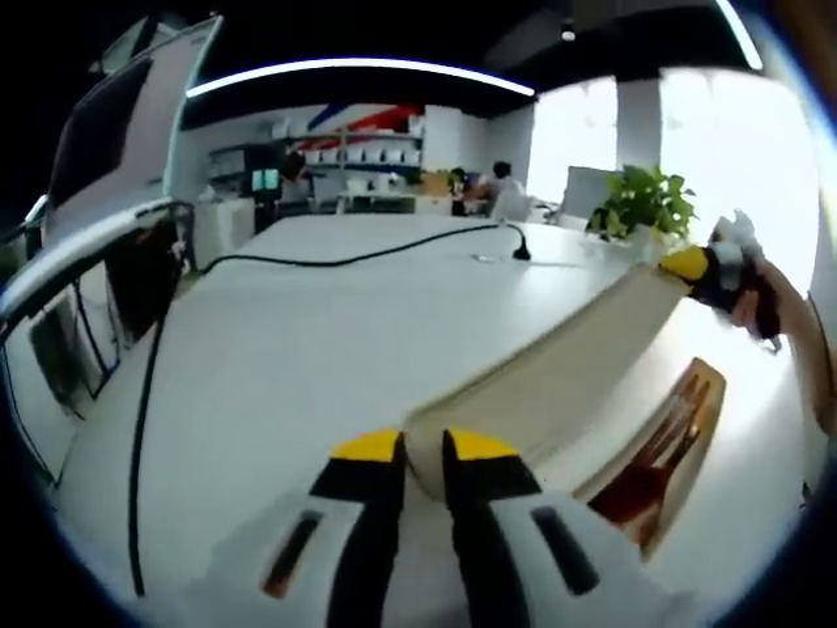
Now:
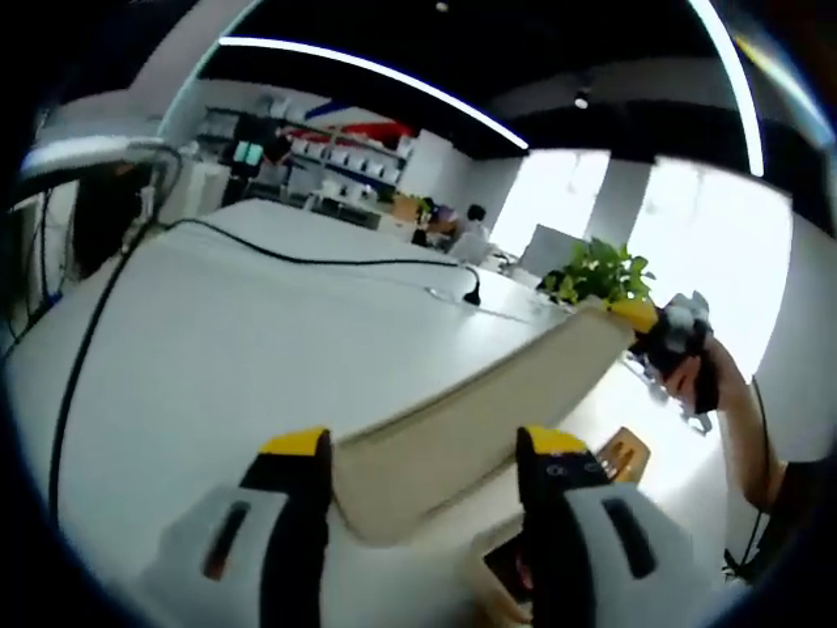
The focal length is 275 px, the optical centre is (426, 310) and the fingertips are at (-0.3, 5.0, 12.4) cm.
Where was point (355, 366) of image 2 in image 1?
[417, 349]
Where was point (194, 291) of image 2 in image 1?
[243, 321]
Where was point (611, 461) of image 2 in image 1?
[688, 396]
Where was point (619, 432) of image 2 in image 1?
[692, 364]
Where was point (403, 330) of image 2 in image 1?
[459, 302]
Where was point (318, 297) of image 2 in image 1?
[367, 293]
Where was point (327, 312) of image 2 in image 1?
[379, 304]
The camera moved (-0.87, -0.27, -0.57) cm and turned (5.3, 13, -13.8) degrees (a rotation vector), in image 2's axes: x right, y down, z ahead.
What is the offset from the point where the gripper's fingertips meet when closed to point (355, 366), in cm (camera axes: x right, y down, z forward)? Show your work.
Same point in image 1: (417, 349)
Lens distortion: too large to triangulate
Estimated depth ≈ 19.5 cm
Right of the camera ≈ -5.3 cm
Down from the camera ≈ 4.2 cm
Offset = (right, down, depth) - fingertips = (-5.3, 4.2, 19.5) - (-0.3, 5.0, 12.4) = (-5.0, -0.8, 7.1) cm
Is that point where the fingertips would close? no
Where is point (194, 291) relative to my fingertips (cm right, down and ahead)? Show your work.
Same point in image 1: (243, 321)
Lens distortion: too large to triangulate
Estimated depth ≈ 17.5 cm
Right of the camera ≈ -20.3 cm
Down from the camera ≈ -1.7 cm
Offset = (right, down, depth) - fingertips = (-20.3, -1.7, 17.5) - (-0.3, 5.0, 12.4) = (-20.0, -6.7, 5.1) cm
Is that point where the fingertips would close? no
